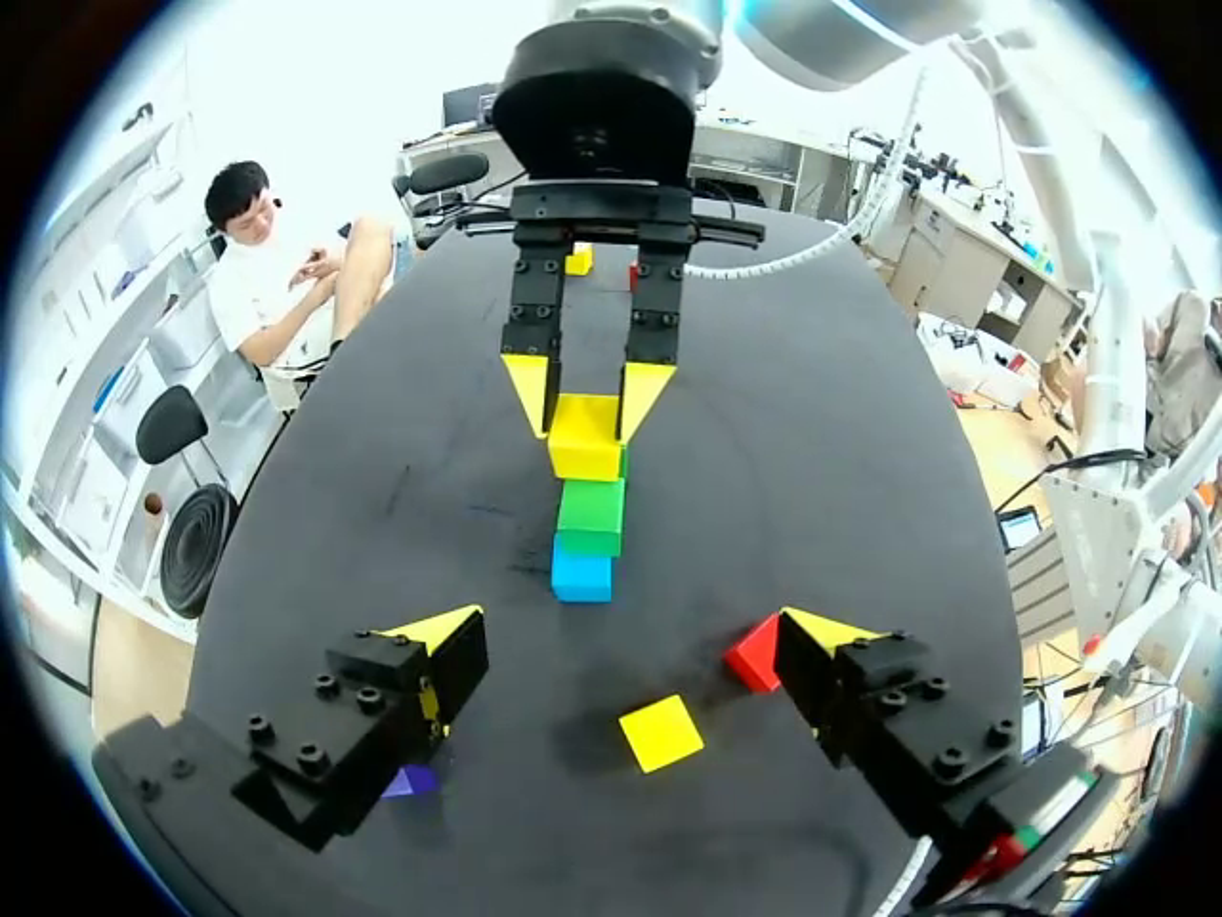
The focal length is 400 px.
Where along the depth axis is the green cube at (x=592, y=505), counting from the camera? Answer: The depth is 19.1 cm.
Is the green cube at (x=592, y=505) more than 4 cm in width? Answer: no
